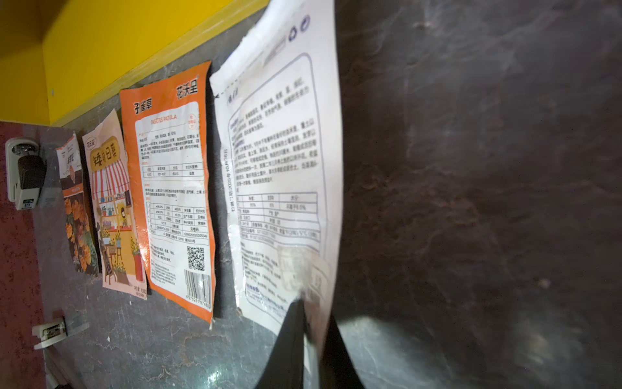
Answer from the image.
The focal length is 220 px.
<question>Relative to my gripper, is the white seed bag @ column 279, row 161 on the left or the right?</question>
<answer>My answer: left.</answer>
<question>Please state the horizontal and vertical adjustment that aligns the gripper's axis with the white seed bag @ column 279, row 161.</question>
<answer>The gripper should go 1.4 cm to the left and 5.4 cm up.</answer>
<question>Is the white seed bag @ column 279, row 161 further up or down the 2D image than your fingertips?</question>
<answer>The white seed bag @ column 279, row 161 is further up in the 2D image.</answer>
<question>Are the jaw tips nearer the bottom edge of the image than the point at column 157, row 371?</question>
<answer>No.</answer>
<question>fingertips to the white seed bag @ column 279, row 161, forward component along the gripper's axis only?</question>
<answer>Close to 3.4 cm.</answer>
